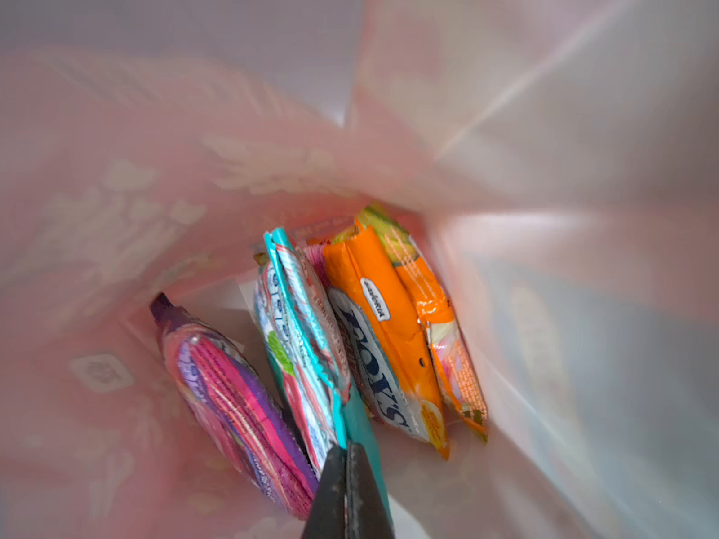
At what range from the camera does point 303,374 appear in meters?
0.114

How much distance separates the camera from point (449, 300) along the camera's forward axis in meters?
0.147

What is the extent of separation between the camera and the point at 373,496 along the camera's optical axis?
68mm

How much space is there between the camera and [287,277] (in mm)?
116

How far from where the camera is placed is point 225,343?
6.10 inches

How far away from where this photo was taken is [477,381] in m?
0.149

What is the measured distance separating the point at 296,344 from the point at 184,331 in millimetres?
80

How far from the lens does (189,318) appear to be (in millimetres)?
166

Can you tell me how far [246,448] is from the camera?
14.4cm

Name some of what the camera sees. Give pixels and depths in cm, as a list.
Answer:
- purple-pink packet (228, 401): 14.3 cm
- teal packet (298, 336): 11.3 cm

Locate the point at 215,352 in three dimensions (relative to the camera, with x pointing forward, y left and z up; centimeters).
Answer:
(14.9, 7.4, -4.0)

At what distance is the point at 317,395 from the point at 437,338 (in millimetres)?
64

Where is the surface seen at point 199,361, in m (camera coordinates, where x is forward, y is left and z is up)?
(0.147, 0.081, -0.044)

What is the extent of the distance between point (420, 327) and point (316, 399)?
0.194 ft
